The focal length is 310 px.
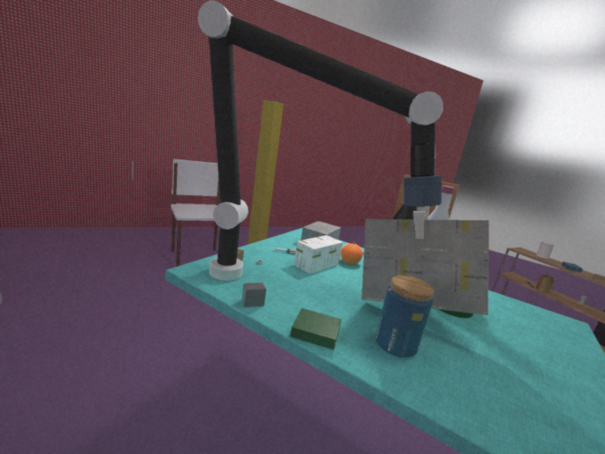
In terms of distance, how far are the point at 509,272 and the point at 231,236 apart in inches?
97.61

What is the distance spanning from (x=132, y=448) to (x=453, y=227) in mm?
1366

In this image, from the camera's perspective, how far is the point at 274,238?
3.662ft

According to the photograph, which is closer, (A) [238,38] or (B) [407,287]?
(B) [407,287]

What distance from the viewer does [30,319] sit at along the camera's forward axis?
67.91 inches

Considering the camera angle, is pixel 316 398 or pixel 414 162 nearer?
pixel 414 162

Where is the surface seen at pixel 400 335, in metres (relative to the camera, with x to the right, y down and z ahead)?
(0.181, 0.201, 0.569)

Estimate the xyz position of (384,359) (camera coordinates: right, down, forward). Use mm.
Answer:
(153, 247, 575)

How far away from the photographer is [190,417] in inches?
51.70

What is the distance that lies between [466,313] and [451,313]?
1.47 inches

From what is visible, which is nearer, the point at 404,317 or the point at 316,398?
the point at 404,317

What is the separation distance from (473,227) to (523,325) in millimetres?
348

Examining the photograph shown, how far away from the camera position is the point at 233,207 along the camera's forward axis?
710 mm

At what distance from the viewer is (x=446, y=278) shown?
0.655 m

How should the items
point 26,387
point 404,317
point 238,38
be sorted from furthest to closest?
point 26,387 > point 238,38 > point 404,317

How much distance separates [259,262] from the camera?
0.882 m

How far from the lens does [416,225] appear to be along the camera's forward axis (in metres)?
0.626

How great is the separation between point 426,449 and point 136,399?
1.287 meters

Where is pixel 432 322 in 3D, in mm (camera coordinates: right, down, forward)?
(306, 226, 726)

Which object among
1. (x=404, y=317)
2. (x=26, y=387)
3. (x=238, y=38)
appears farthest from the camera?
(x=26, y=387)

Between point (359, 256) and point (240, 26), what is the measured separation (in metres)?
0.676

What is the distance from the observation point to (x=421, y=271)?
678mm

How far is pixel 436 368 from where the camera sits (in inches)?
22.47
